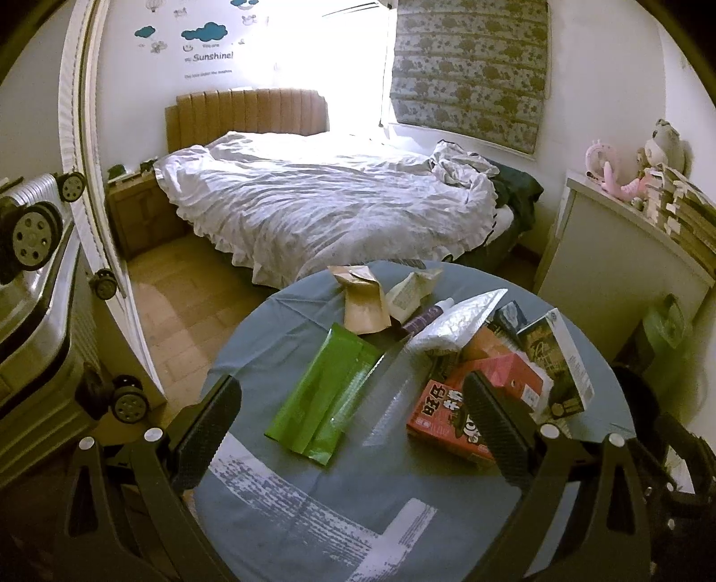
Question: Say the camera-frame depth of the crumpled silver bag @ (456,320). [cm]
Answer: 26.5 cm

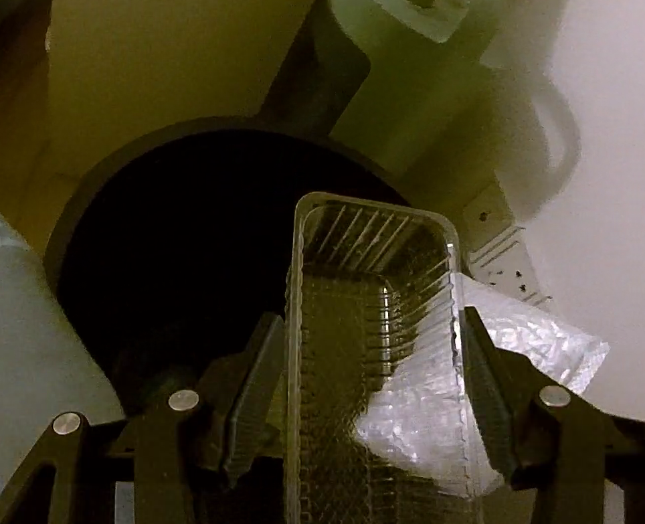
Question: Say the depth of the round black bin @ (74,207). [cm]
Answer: 17.5 cm

